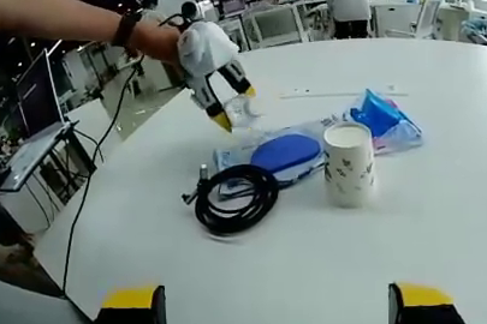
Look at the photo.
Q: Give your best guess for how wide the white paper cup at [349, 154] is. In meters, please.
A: 0.054 m, roughly.
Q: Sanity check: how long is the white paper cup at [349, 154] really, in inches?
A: Probably 3.8 in.
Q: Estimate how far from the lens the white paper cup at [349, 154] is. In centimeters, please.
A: It's 25.3 cm away.
